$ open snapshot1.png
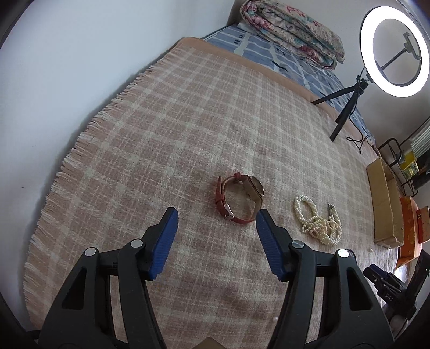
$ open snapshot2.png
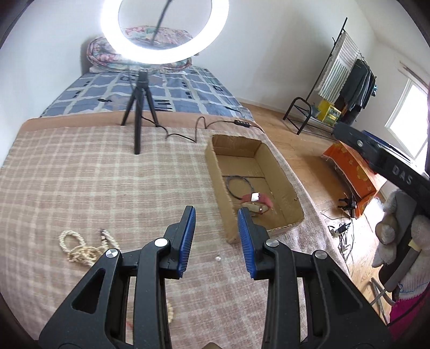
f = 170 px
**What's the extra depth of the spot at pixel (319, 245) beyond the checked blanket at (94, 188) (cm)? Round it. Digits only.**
7

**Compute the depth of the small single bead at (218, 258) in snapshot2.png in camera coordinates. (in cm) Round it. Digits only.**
26

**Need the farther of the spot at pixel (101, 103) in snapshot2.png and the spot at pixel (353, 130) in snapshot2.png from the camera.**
spot at pixel (101, 103) in snapshot2.png

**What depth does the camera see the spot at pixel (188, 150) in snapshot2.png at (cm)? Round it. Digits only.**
44

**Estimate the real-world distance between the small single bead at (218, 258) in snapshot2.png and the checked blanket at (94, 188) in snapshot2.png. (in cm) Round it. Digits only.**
28

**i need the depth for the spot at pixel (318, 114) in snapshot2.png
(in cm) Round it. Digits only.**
174

